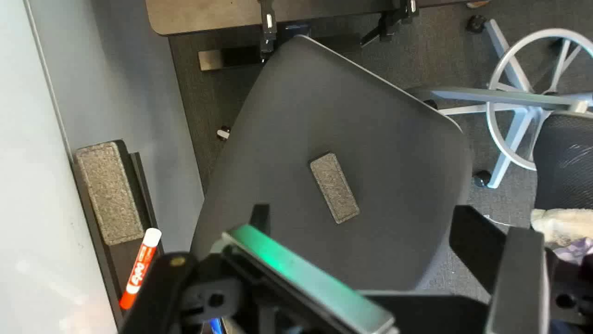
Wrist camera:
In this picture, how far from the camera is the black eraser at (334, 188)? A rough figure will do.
0.63m.
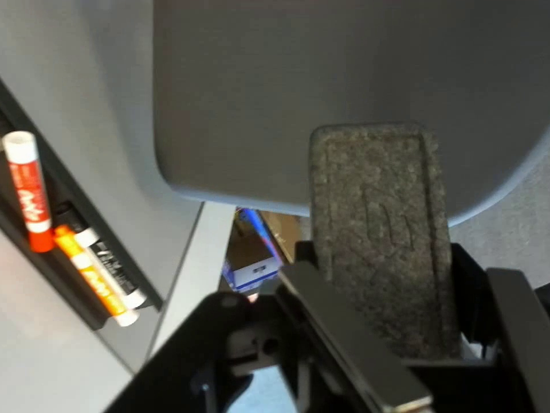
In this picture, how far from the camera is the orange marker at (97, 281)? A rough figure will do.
0.41m.
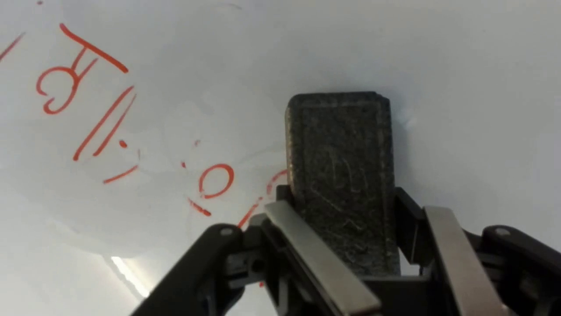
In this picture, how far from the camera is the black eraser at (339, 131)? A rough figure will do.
0.15m.
